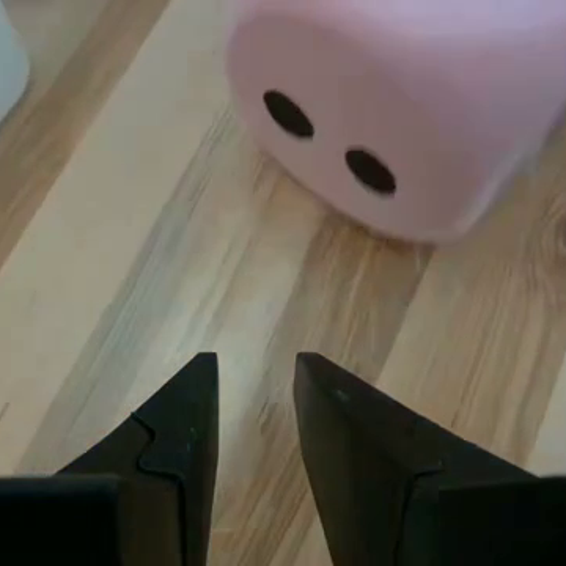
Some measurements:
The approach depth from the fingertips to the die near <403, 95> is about 16 millimetres.
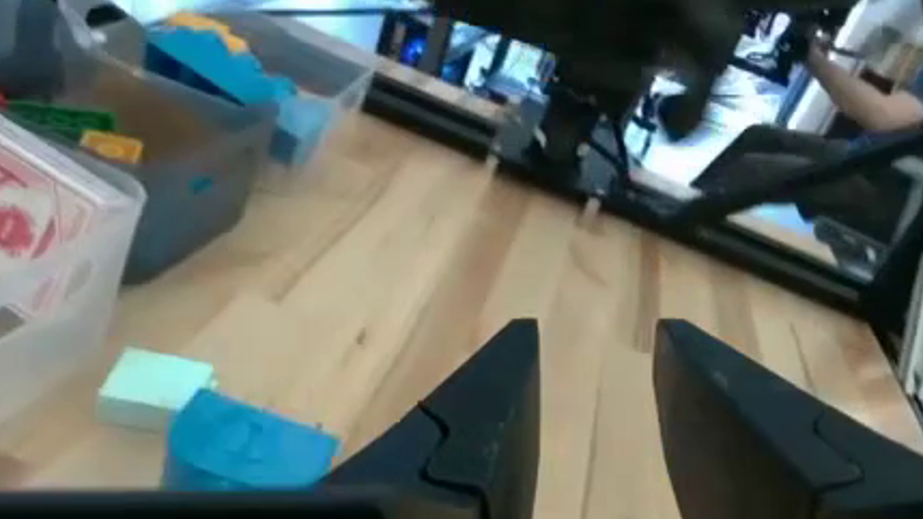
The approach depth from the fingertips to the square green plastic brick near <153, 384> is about 168 millimetres.
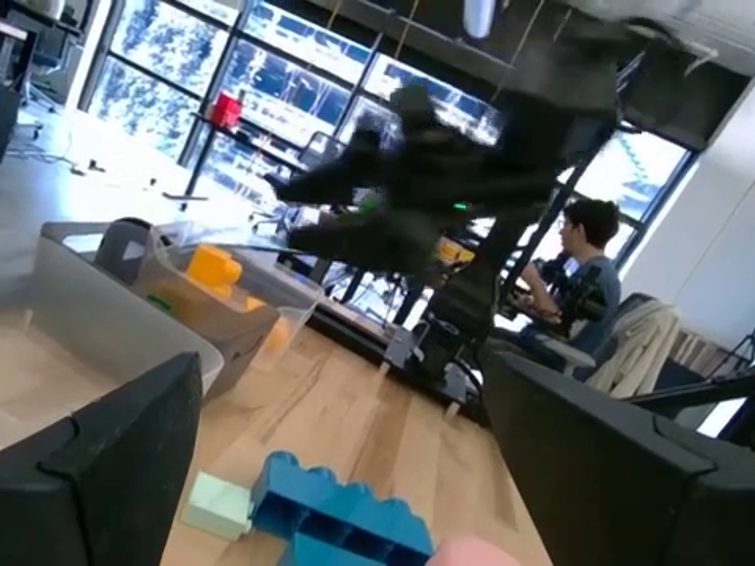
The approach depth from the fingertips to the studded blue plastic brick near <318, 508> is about 171 millimetres.
